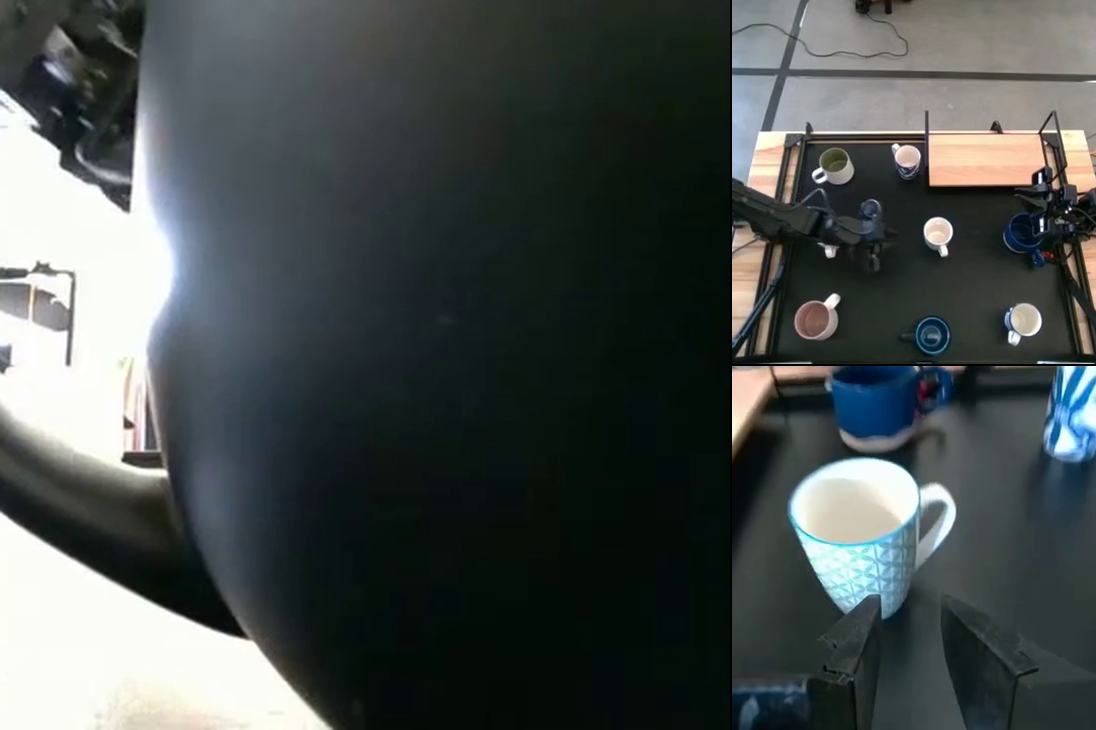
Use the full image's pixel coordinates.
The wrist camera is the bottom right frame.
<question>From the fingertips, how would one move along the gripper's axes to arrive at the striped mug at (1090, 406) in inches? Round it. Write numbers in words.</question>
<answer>Right: eight inches, then up: three inches, then forward: eleven inches</answer>
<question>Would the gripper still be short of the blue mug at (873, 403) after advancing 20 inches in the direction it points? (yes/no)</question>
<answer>No</answer>
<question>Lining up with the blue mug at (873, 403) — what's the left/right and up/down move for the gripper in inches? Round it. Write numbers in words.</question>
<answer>Left: one inch, then up: three inches</answer>
